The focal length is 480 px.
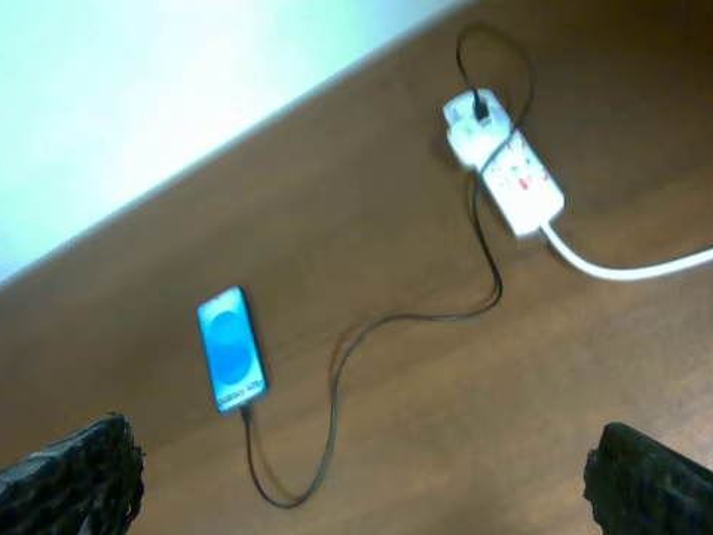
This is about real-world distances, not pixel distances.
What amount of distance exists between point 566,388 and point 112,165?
2.382 ft

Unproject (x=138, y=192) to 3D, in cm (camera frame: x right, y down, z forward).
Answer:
(-37.3, -12.9, 83.6)

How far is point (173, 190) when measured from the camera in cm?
81.9

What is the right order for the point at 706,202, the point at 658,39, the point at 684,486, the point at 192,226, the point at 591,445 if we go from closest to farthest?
the point at 684,486, the point at 591,445, the point at 706,202, the point at 658,39, the point at 192,226

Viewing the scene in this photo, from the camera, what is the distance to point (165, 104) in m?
0.714

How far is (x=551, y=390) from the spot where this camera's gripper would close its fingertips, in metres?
0.444

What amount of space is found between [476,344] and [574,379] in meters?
0.104

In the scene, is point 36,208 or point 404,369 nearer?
point 404,369

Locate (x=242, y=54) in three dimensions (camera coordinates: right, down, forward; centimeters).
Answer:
(-16.1, -30.4, 68.8)

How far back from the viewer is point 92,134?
718 mm

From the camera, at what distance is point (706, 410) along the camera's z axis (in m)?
0.428

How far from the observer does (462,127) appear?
574mm

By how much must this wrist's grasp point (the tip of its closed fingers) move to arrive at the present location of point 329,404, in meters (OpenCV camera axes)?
(-0.034, 0.126, 0.471)

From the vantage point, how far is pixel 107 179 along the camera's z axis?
31.17 inches

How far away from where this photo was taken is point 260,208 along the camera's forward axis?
28.65 inches

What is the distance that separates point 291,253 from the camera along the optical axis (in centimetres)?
67.2

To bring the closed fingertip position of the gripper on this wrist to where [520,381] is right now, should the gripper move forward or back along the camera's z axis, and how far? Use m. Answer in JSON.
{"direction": "forward", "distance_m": 0.402}

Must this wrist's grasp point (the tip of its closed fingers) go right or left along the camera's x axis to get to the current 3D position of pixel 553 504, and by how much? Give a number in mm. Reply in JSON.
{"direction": "right", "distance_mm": 183}

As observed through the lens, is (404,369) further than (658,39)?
No

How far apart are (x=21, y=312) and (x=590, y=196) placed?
0.918 metres

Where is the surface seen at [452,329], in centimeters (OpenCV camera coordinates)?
(10.9, 7.0, 54.5)

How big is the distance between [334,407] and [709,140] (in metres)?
0.515

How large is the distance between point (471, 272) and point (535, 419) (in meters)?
0.175

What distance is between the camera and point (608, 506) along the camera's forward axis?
89 mm

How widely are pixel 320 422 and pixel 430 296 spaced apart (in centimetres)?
19.5

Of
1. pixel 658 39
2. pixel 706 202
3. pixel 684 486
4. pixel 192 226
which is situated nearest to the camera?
pixel 684 486

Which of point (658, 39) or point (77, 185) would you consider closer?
point (658, 39)
